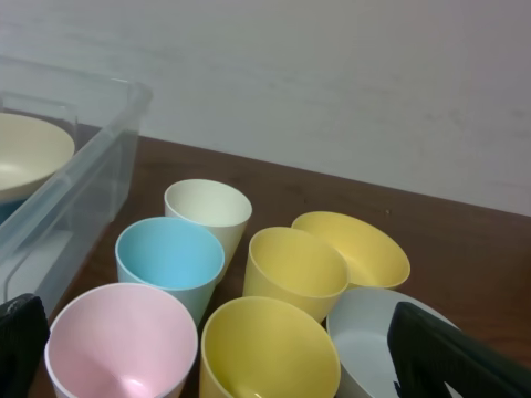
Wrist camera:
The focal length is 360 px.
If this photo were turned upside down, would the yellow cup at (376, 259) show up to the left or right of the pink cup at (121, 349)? left
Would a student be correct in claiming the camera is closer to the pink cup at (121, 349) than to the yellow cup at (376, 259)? yes
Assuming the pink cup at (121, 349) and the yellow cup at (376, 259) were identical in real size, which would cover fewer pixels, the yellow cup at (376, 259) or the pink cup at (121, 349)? the yellow cup
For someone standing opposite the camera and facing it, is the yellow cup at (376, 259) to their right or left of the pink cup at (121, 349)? left
